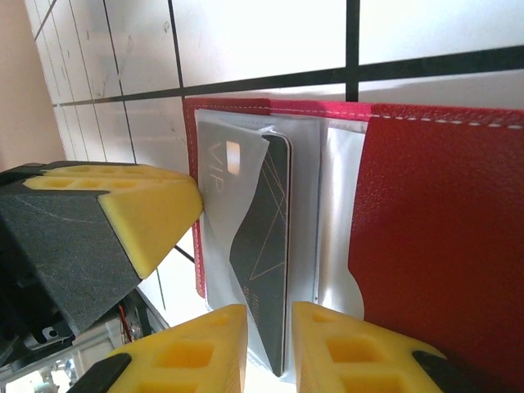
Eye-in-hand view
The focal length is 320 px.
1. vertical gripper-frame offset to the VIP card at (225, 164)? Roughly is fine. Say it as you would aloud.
up by three centimetres
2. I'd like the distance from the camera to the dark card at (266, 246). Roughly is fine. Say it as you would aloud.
ten centimetres
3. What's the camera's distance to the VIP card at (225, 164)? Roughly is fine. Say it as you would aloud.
eleven centimetres
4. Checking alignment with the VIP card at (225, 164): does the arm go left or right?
left
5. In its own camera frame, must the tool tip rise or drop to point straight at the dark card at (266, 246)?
up
